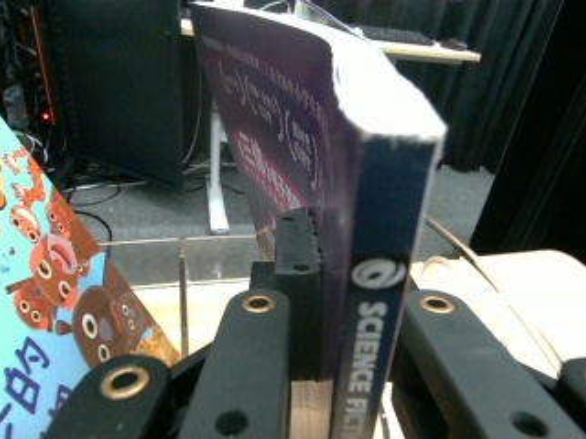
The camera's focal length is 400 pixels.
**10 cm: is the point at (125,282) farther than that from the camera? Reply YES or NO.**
YES.

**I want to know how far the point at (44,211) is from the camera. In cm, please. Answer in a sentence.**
The point at (44,211) lies at roughly 18.4 cm from the camera.

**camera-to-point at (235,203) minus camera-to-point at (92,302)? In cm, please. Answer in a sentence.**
The distance from the camera to the point at (235,203) exceeds that to the point at (92,302) by 158.2 cm.

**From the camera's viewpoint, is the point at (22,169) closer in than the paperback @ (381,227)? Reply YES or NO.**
NO.

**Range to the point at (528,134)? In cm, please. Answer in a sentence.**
The depth at the point at (528,134) is 125.1 cm.

